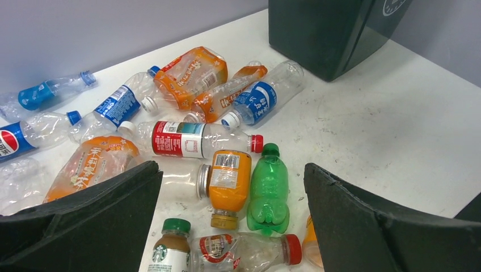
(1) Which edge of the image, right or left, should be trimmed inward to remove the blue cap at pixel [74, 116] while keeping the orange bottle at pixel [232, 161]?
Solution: left
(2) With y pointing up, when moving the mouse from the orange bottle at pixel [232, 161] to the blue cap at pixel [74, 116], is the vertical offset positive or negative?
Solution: positive
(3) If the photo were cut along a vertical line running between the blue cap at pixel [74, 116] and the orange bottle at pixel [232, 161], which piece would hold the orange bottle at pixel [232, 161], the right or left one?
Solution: right
